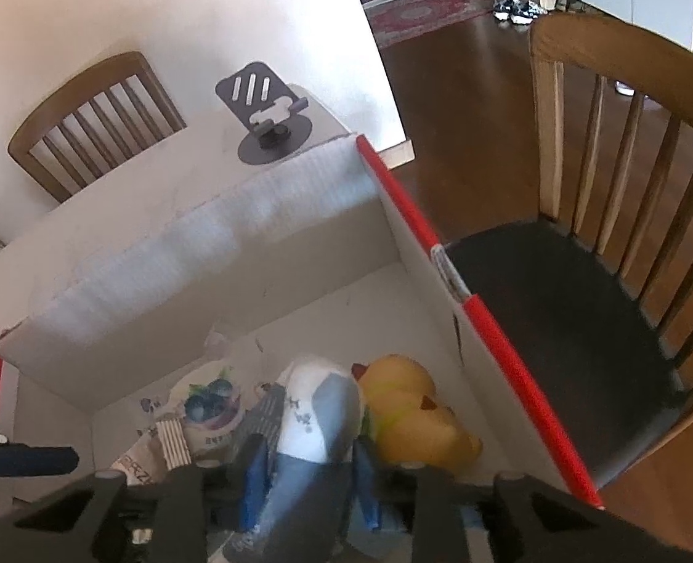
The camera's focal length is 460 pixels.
pixel 84,28 depth estimate ... 34.9 in
pixel 439,209 distance from viewpoint ... 53.8 in
distance camera to pixel 408,169 ... 59.4 in
pixel 534,432 to pixel 84,28 dist ... 49.1 in
